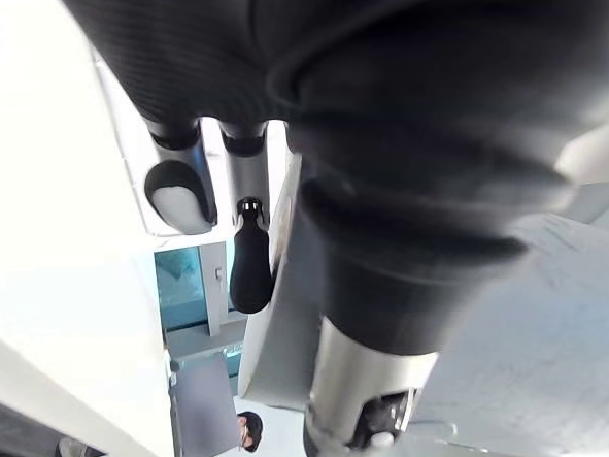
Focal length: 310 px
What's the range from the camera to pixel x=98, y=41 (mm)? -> 69 mm.
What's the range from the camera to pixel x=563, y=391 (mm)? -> 107 mm.
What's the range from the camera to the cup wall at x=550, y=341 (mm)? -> 100 mm.
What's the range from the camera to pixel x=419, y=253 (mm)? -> 61 mm.
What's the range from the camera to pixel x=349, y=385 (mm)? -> 84 mm.
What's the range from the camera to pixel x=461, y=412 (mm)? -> 110 mm.
